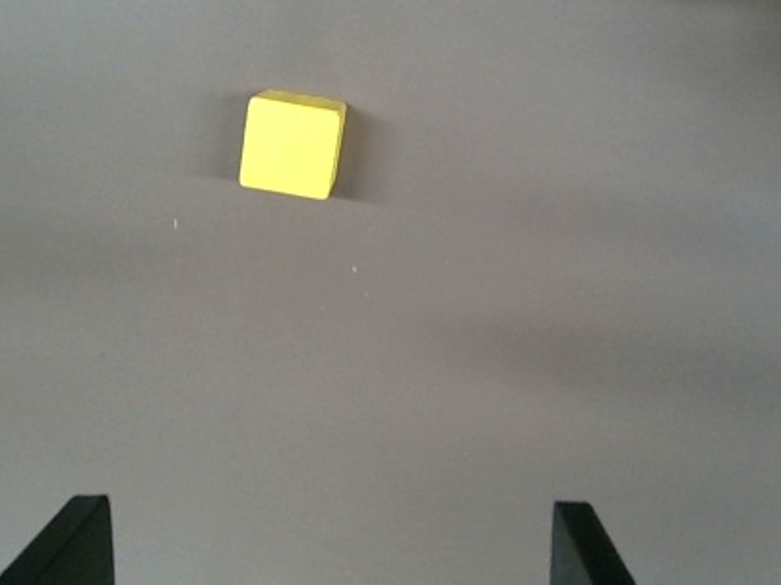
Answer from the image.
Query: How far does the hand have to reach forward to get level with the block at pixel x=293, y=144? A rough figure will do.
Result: 10 inches
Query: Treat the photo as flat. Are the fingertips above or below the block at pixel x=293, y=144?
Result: below
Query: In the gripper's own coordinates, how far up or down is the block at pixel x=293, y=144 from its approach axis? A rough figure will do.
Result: up 3 inches
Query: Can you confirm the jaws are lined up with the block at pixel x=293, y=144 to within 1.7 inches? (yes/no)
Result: no
